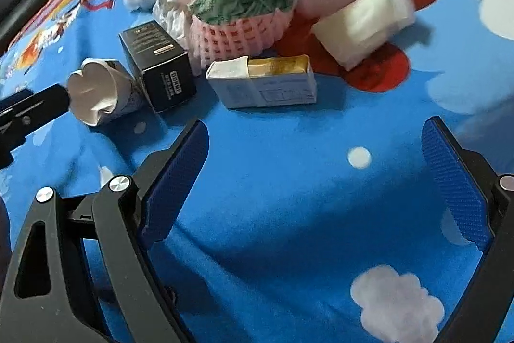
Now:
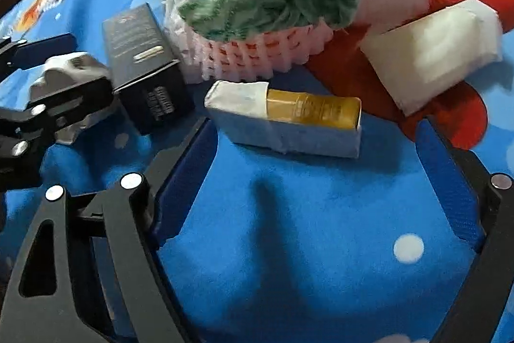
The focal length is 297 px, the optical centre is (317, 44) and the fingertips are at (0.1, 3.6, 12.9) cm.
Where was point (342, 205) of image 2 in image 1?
[307, 135]
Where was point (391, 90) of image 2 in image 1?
[334, 55]
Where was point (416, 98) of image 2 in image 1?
[351, 56]
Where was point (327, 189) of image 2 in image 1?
[295, 126]
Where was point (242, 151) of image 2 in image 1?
[235, 112]
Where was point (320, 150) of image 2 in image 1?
[288, 99]
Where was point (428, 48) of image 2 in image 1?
[355, 21]
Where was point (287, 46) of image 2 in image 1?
[258, 32]
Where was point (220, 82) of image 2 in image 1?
[215, 62]
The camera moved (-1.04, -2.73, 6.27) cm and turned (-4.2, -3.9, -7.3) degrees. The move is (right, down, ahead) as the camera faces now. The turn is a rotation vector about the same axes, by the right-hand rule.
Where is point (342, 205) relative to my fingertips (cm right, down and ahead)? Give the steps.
In image 1: (307, 135)
Lens distortion: too large to triangulate
Estimated depth ≈ 11.3 cm
Right of the camera ≈ 1.1 cm
Down from the camera ≈ 6.9 cm
From the fingertips = (right, down, depth) - fingertips = (1.1, 6.9, 11.3) - (0.1, 3.6, 12.9) = (1.0, 3.3, -1.6) cm
Is that point where the fingertips would close? no
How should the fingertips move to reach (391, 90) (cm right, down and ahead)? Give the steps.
In image 1: (334, 55)
Lens distortion: small
With the camera's turn undone = (334, 55) rotated by (4.2, 3.9, 7.3) degrees = (354, 37)
Shift in y = 37 - 90 = -53 px
Pixels from centre = 37 - 44 = -7 px
Depth = (focal length * move down - pixels from centre * move ahead) / shift = (297 * (-2.73) - (-7) * 6.27) / (-53) = (-810.81 - (-43.89)) / (-53) = -766.92 / (-53) = 14.5 cm
Right of the camera = (x - centre x) * depth / focal length = (391 - 317) * 14.5 / 297 = 3.6 cm
Down from the camera = (y - centre y) * depth / focal length = (90 - 44) * 14.5 / 297 = 2.2 cm
From the fingertips = (right, down, depth) - fingertips = (3.6, 2.2, 14.5) - (0.1, 3.6, 12.9) = (3.5, -1.4, 1.6) cm
Is that point where the fingertips would close? no
